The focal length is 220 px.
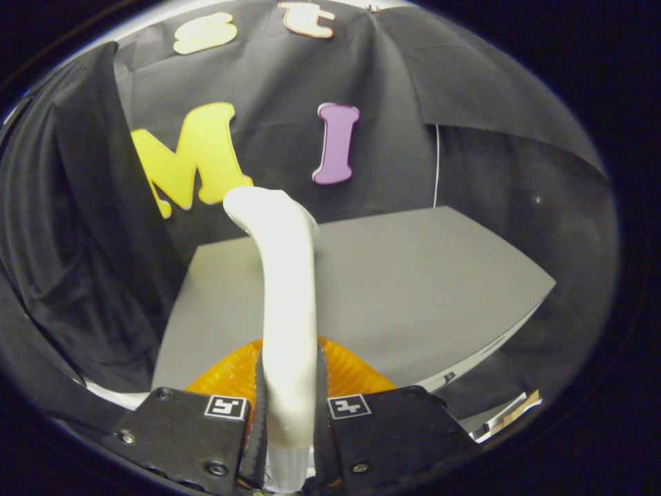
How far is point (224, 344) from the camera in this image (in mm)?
158

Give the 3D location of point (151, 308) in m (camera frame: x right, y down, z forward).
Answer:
(-0.199, 0.080, 0.181)

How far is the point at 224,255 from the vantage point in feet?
0.951

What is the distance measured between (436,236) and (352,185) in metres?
0.454

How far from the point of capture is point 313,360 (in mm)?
104

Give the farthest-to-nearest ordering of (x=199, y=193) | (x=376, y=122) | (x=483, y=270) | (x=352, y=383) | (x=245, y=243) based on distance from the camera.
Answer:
(x=376, y=122), (x=199, y=193), (x=245, y=243), (x=483, y=270), (x=352, y=383)

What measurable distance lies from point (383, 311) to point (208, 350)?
164 millimetres

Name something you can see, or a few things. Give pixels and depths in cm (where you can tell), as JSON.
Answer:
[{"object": "thin white cord", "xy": [437, 164]}, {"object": "black garment", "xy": [74, 261]}, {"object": "garment steamer", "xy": [283, 288]}, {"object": "grey table", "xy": [417, 288], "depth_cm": 22.2}]

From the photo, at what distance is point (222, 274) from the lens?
0.818 feet

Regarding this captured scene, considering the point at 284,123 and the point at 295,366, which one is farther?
the point at 284,123

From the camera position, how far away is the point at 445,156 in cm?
64.3

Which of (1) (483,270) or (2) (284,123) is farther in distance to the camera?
(2) (284,123)

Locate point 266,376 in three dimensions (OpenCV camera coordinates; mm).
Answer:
(-30, 76, 92)

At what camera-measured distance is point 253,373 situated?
88 millimetres

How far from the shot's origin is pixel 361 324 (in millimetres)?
184

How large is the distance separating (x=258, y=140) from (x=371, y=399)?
648 mm

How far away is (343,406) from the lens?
6.1 cm

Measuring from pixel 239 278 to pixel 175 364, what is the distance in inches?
5.44
